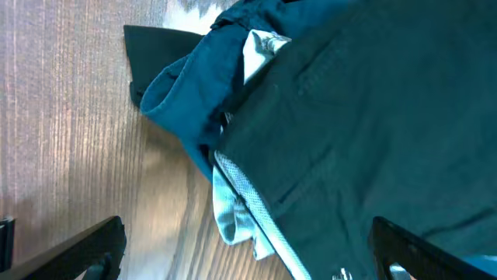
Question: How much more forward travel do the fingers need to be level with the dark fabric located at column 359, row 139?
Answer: around 9.6 cm

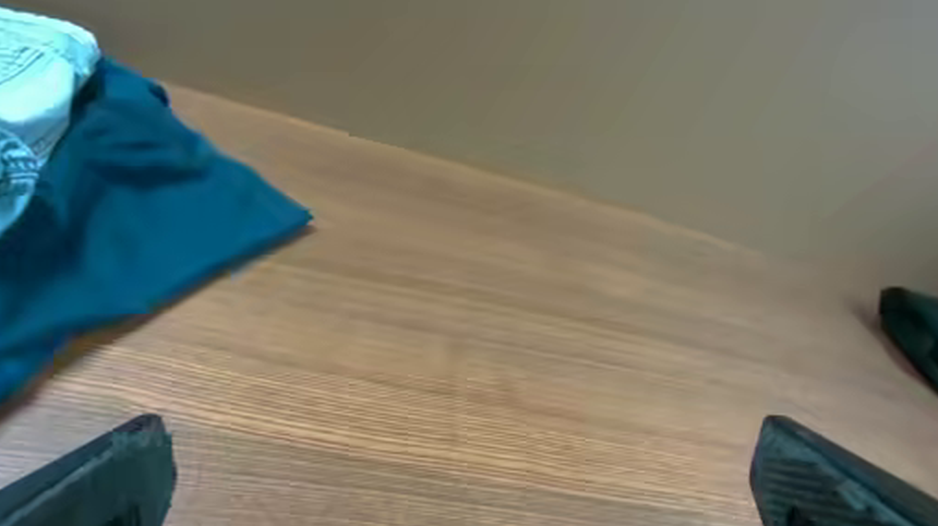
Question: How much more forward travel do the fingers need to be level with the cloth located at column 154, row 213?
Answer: around 27.2 cm

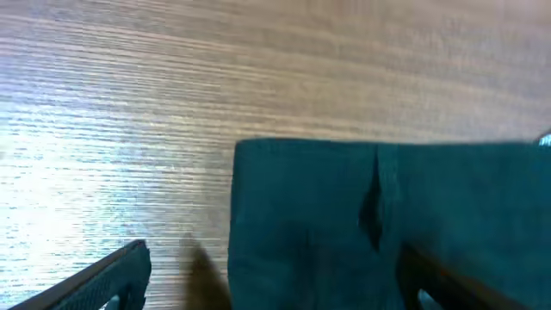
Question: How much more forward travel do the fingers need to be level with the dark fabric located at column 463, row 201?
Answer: around 6.3 cm

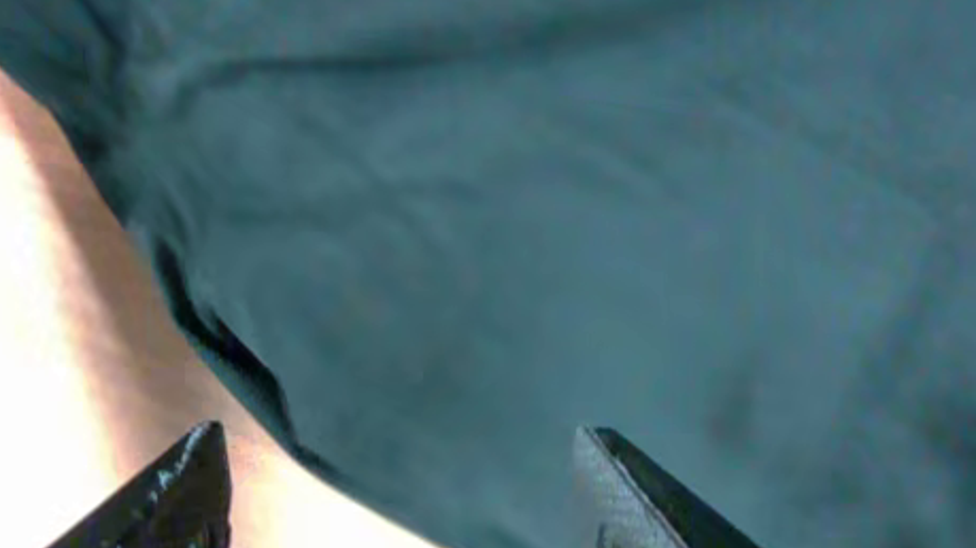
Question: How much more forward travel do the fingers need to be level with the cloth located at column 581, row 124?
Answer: around 10.5 cm

